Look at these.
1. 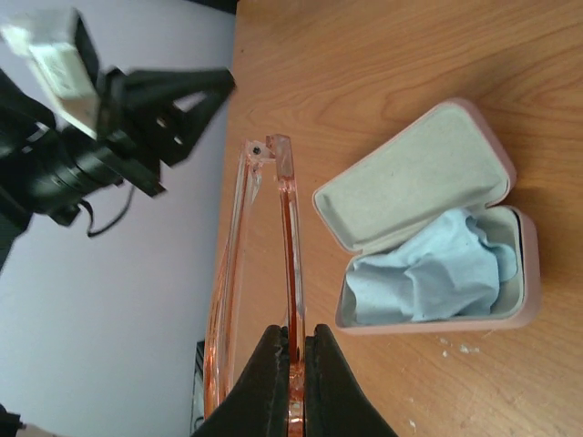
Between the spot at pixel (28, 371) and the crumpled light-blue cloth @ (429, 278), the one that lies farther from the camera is the spot at pixel (28, 371).
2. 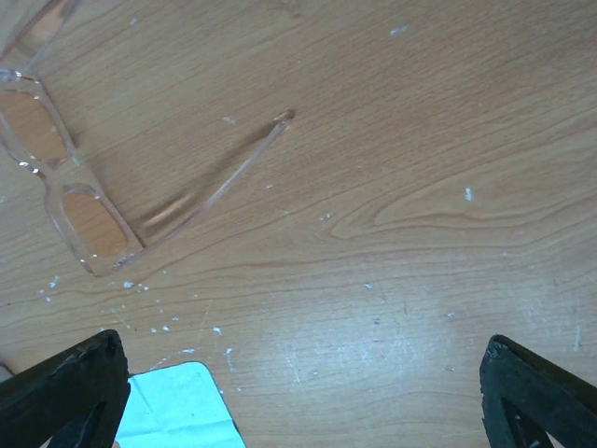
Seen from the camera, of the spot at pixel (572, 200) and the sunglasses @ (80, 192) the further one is the sunglasses @ (80, 192).
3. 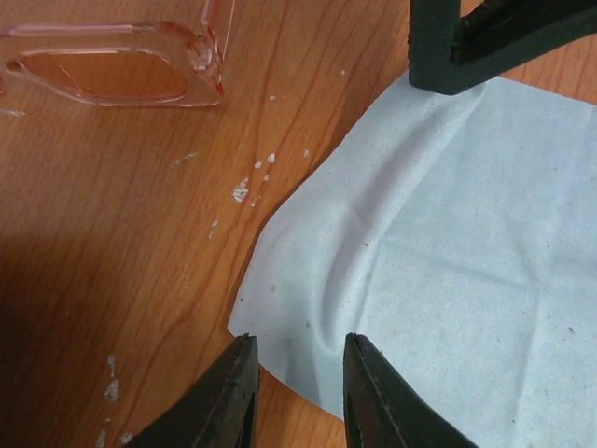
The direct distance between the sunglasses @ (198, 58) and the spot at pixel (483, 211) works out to 107 millimeters.
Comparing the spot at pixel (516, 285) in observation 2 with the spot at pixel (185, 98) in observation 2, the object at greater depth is the spot at pixel (185, 98) in observation 2.
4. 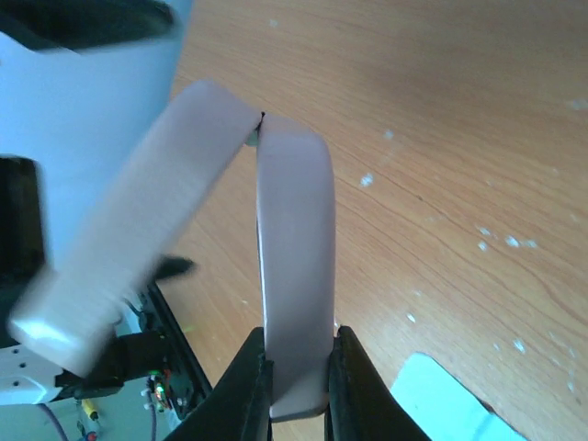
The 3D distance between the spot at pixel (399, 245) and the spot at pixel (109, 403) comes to 720 millimeters.
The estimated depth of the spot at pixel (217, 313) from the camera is 445 millimeters.
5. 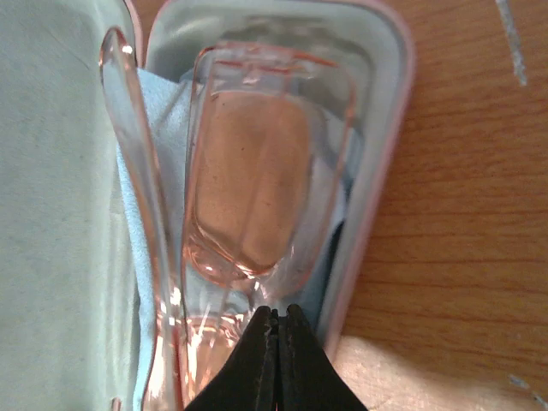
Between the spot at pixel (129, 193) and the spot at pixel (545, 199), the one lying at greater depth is the spot at pixel (129, 193).
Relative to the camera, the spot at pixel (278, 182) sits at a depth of 101 millimeters.
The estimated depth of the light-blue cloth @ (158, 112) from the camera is 111 millimeters.
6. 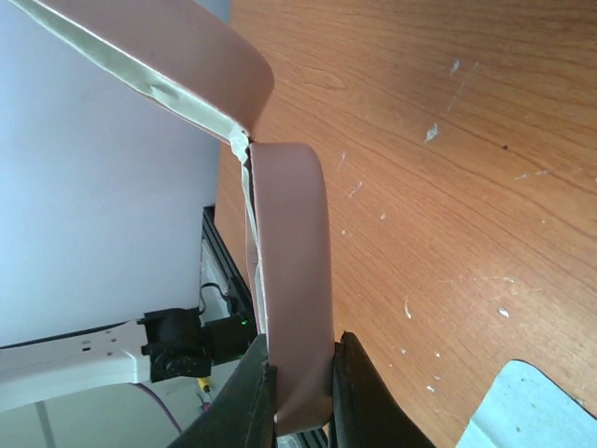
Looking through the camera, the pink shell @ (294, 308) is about 74 millimeters away.
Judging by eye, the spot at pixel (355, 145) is 288 millimeters from the camera.
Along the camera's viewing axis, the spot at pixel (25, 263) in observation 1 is 633 millimeters out.
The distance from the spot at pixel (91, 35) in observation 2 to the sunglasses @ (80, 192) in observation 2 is 108 millimeters.
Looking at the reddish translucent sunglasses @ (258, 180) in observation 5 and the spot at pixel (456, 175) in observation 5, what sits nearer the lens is the spot at pixel (456, 175) in observation 5.
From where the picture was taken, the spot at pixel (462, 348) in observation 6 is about 216 millimeters away.
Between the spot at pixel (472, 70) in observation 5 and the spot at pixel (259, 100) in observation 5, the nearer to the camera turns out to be the spot at pixel (472, 70) in observation 5.
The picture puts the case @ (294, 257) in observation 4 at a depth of 71 millimeters.
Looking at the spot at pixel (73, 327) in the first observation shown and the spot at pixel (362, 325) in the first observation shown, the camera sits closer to the spot at pixel (362, 325) in the first observation shown.
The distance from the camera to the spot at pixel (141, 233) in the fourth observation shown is 82 millimeters.
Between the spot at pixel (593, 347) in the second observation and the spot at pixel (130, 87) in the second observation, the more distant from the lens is the spot at pixel (130, 87) in the second observation.
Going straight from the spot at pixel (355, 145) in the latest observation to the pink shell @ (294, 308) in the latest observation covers 232 millimeters.
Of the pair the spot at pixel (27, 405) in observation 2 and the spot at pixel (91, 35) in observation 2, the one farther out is the spot at pixel (91, 35) in observation 2.
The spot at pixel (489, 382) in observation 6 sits 201 millimeters from the camera.
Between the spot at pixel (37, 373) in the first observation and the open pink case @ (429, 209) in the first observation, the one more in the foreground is the open pink case @ (429, 209) in the first observation.
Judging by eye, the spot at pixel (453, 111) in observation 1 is 207 millimeters from the camera.
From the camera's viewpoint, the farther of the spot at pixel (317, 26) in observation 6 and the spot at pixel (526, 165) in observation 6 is the spot at pixel (317, 26) in observation 6.
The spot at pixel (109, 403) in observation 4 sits 710 millimeters from the camera.
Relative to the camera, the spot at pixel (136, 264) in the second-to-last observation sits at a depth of 123 millimeters.
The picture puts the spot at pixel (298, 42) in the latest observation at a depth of 350 millimeters.
